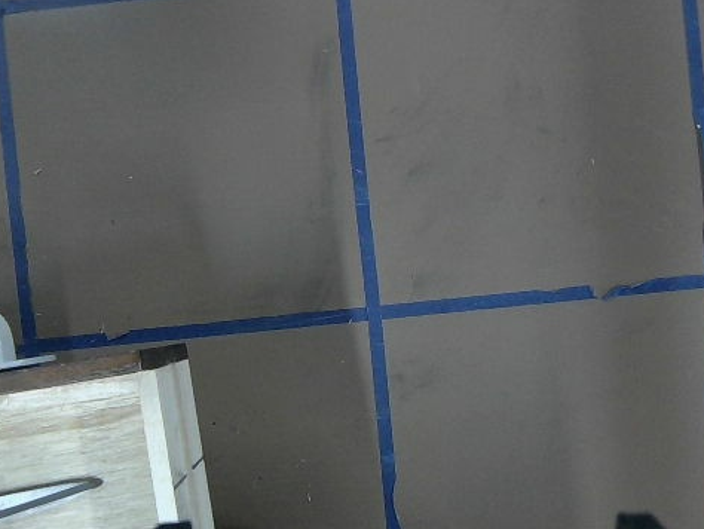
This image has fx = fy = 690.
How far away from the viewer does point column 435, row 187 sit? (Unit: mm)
~489 mm
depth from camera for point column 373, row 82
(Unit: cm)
~48.8 cm
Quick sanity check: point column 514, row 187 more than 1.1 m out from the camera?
nope
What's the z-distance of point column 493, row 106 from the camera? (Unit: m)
~0.487 m
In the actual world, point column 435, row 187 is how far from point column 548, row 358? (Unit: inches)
~5.7 in
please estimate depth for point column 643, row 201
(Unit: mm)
~487 mm
